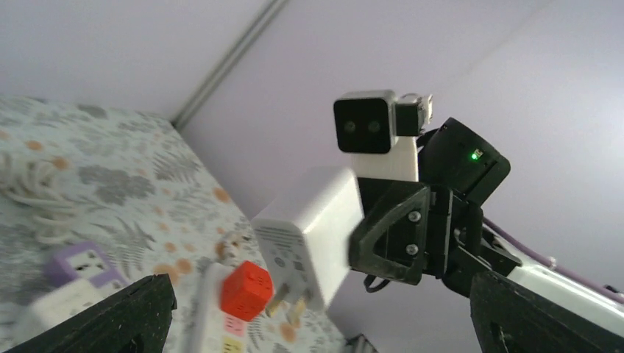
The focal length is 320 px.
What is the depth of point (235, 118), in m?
0.827
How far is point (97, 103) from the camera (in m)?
0.642
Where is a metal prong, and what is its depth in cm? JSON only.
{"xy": [282, 294], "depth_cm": 14.1}
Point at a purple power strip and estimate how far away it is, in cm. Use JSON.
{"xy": [81, 261], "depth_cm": 37.6}
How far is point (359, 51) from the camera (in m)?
0.722
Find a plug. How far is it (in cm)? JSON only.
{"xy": [304, 226], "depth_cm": 12.2}
